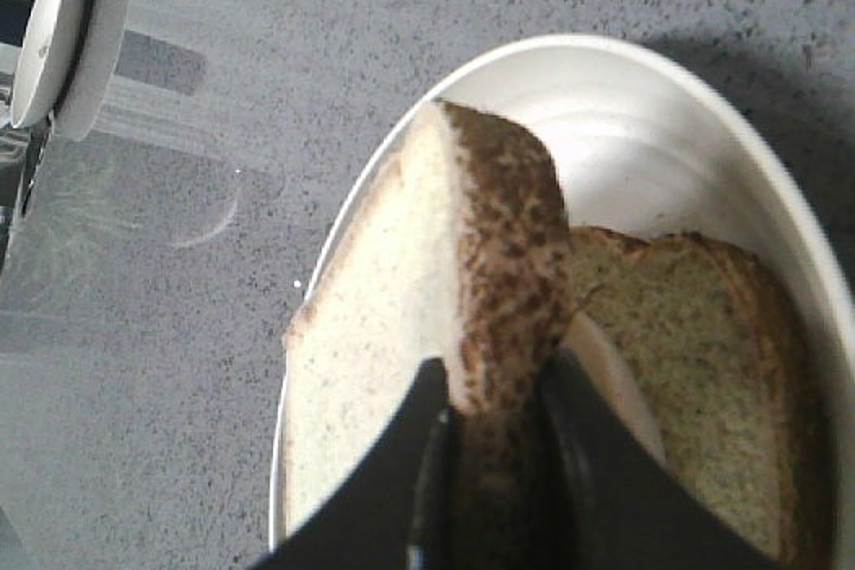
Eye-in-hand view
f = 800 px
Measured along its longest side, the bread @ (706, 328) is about 2 inches.
